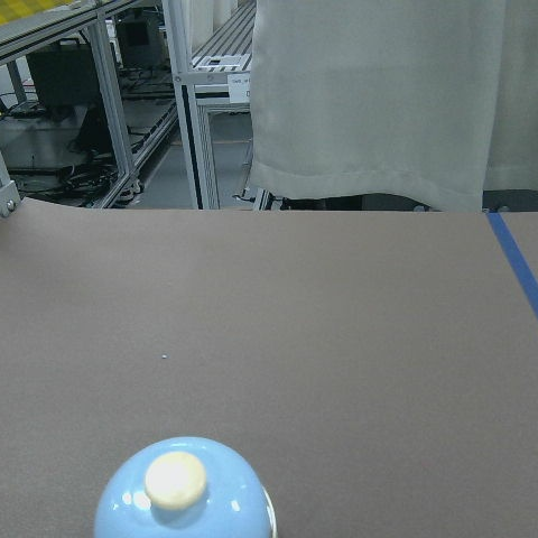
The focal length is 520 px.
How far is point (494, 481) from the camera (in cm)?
20.7
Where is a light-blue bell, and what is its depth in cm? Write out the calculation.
Location: (186, 487)
Opposite edges: (107, 487), (262, 487)
Apparent size = 262 - 107 = 155 px
True size ≈ 5.4 cm
Depth = focal length · true size / apparent size = 520 · 5.4 / 155 = 18.1 cm
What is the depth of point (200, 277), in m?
0.34
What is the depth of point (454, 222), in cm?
37.5
